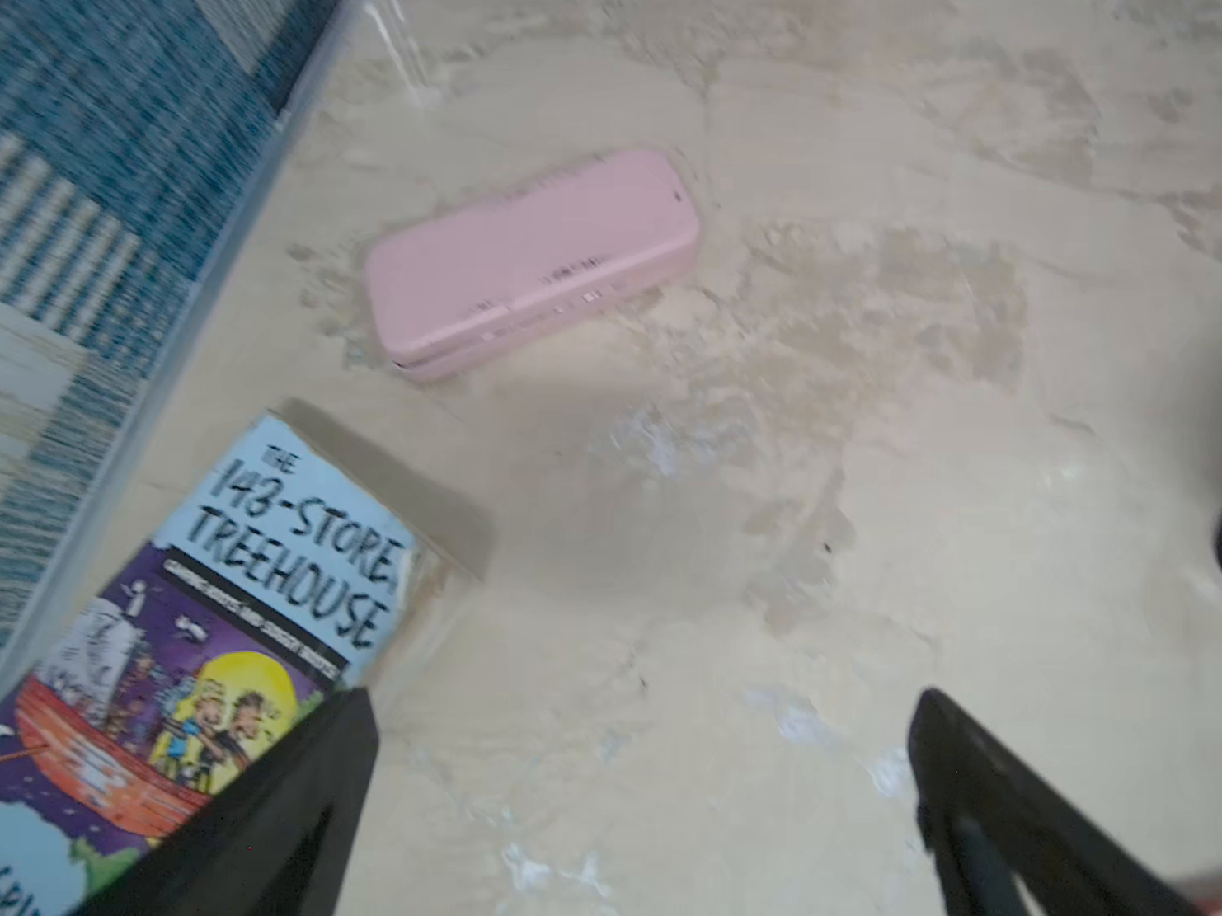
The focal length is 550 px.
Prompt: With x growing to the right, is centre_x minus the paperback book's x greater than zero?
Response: yes

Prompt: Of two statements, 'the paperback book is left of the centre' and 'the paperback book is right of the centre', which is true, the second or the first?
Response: the first

